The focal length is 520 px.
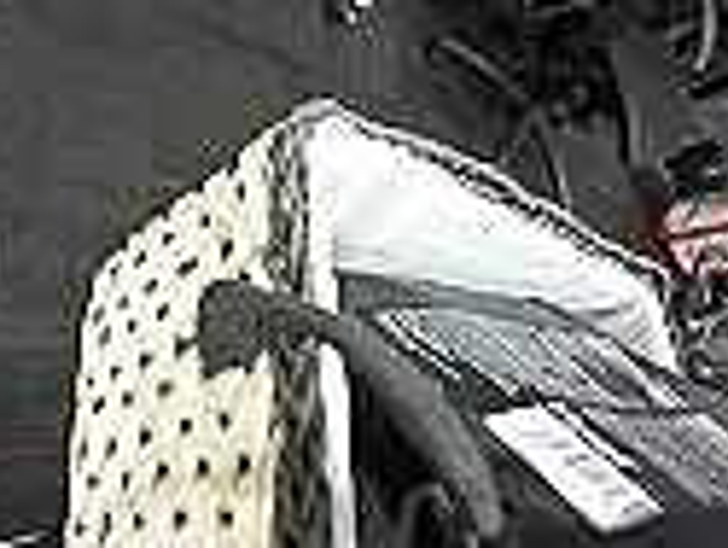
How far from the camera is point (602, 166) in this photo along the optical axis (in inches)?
84.30

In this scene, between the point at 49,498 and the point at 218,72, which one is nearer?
the point at 49,498

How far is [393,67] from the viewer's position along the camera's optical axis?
1.410m

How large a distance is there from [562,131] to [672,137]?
0.545m

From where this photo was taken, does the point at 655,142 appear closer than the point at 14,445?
No

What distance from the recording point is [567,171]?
192.0 centimetres

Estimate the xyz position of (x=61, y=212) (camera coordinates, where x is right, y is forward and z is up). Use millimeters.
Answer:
(-464, 791, 94)

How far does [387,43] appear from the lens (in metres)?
1.420

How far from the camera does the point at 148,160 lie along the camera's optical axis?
0.903m

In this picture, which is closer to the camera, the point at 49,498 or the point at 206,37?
the point at 49,498

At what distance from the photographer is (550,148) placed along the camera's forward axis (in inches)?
63.89

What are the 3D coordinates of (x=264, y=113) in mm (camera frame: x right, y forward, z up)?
(-207, 1095, 335)

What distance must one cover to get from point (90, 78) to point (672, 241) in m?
2.208

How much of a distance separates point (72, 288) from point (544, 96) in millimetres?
1346

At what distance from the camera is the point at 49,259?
2.508 ft

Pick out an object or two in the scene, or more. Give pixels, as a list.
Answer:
- basket (165, 422)

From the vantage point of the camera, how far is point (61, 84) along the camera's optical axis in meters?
0.837

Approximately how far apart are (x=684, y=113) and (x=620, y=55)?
421mm
